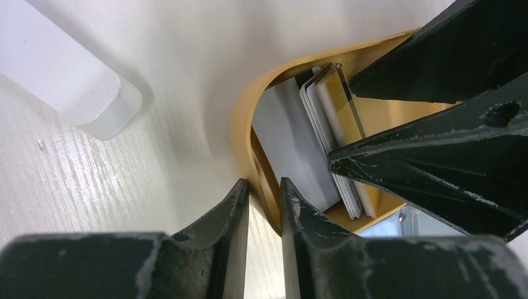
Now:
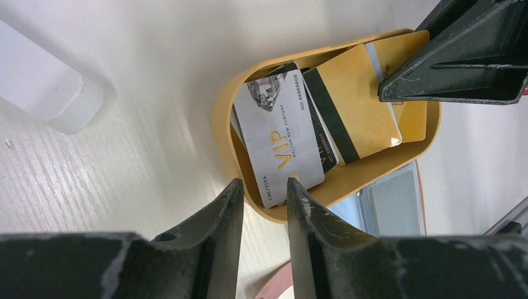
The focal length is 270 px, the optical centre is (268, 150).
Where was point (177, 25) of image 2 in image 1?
[222, 26]
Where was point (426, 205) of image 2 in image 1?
hidden
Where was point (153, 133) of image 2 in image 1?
[188, 141]
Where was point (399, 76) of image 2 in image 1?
moved
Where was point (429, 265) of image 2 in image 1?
on the gripper
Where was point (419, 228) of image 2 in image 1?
hidden
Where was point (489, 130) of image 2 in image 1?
out of view
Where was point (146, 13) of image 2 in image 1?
[191, 11]
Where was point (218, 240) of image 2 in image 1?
on the gripper
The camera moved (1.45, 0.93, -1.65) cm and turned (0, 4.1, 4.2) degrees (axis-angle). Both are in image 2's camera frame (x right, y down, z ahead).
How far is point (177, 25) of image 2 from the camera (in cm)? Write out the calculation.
In image 1: (222, 26)
Lens distortion: small
With the camera's turn undone = (222, 26) rotated by (0, -4.1, -4.2) degrees = (193, 28)
Shift in x = 193 - 177 = 16 px
Pixels from centre = 193 - 268 = -75 px
Depth = (focal length * move right - pixels from centre * move ahead) / shift = (270 * 1.45 - (-75) * (-1.65)) / 16 = (391.5 - 123.75) / 16 = 267.75 / 16 = 16.7 cm
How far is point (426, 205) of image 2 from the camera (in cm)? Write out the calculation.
In image 1: hidden, so can't triangulate
Estimated depth: about 30.3 cm
